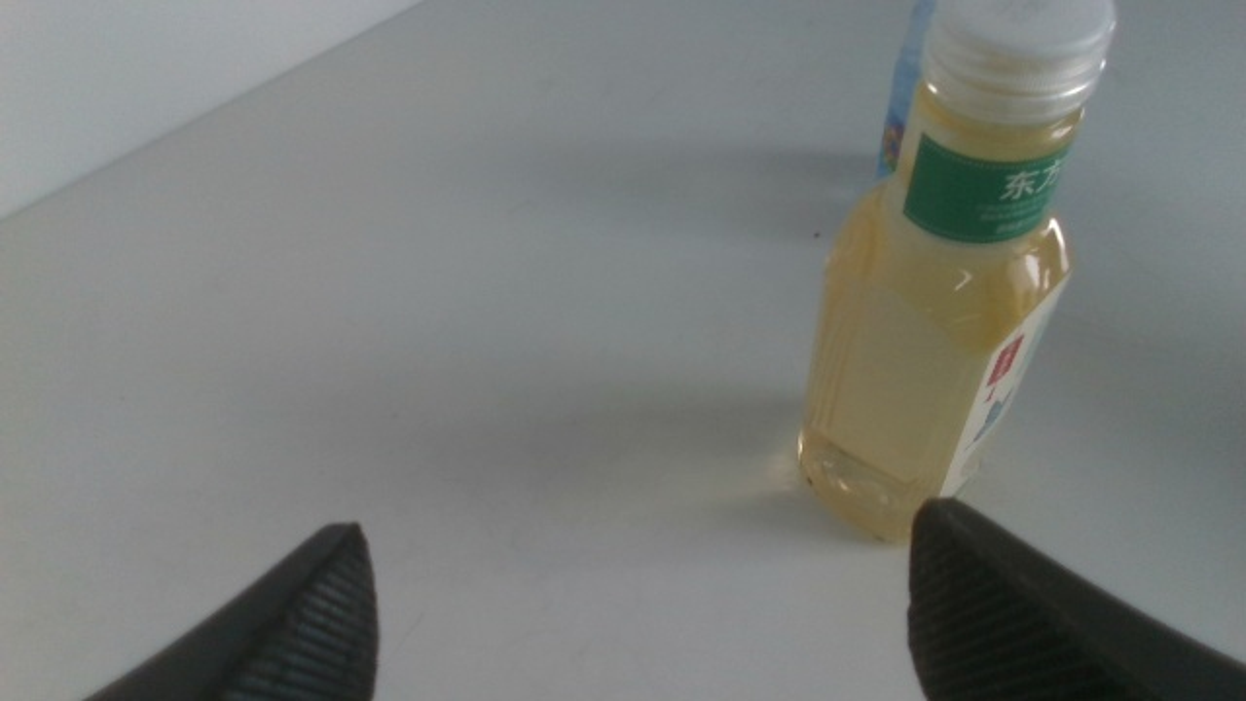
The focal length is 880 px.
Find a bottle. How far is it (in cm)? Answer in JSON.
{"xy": [949, 263], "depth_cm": 23.8}
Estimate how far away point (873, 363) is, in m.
0.281
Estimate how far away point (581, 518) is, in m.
0.356
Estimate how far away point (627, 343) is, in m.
0.412
